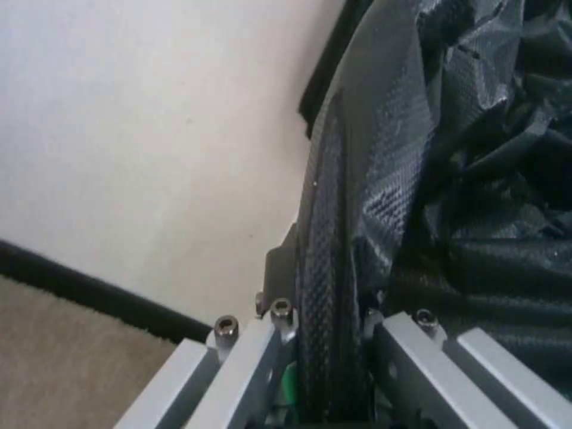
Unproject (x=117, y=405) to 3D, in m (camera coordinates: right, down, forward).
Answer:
(-0.267, 0.224, 0.458)

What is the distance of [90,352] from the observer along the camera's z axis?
0.481m

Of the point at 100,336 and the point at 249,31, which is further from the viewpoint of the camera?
the point at 100,336

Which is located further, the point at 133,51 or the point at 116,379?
the point at 116,379

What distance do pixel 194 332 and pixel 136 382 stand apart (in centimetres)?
11.4

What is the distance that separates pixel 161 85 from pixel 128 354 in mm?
367

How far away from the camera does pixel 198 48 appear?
32.4 centimetres

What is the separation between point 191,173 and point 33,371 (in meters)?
0.327

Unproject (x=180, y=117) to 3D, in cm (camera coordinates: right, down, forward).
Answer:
(-13.2, -9.5, 36.4)

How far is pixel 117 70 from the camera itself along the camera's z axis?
1.087 feet

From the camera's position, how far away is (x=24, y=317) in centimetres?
45.9

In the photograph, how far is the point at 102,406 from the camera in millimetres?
447

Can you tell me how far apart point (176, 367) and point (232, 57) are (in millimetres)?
304

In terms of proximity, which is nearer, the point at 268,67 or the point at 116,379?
the point at 268,67

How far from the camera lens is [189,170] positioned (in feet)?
1.321

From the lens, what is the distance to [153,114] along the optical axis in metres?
0.361

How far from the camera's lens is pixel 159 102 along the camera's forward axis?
13.90 inches

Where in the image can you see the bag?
(369, 166)
